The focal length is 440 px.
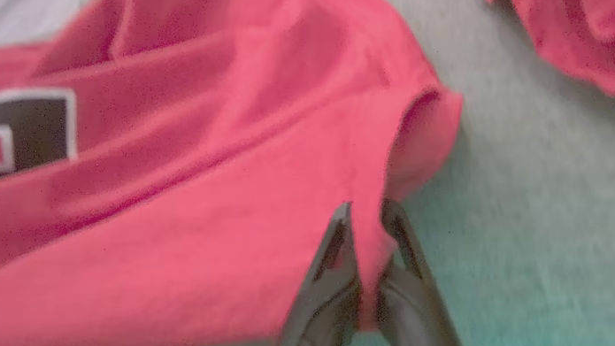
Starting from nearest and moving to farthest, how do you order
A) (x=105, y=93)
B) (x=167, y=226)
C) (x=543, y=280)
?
1. (x=543, y=280)
2. (x=167, y=226)
3. (x=105, y=93)

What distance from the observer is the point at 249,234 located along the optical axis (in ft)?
0.401

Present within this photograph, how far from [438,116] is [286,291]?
2.64 inches

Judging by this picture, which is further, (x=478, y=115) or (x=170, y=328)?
(x=478, y=115)

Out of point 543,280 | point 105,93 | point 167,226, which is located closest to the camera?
point 543,280

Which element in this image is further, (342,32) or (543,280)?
(342,32)

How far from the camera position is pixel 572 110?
0.136 metres

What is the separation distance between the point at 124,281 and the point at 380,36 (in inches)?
4.99

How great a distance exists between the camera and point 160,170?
152mm

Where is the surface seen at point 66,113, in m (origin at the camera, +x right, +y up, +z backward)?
(-0.082, 0.020, -0.161)

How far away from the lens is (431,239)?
120 millimetres

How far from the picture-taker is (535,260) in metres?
0.108

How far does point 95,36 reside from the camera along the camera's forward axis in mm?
186

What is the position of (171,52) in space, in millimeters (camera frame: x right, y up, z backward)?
(-50, 45, -170)

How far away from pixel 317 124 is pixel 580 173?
0.082m

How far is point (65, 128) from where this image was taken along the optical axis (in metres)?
0.161

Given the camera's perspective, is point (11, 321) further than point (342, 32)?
No

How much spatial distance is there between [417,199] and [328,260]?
54mm

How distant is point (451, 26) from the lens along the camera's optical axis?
0.185m

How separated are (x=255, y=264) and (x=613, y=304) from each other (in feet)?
0.294

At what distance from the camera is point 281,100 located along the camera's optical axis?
16.1 cm

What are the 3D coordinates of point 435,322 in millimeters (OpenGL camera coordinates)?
(20, -24, -66)

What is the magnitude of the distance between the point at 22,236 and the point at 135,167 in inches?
1.53
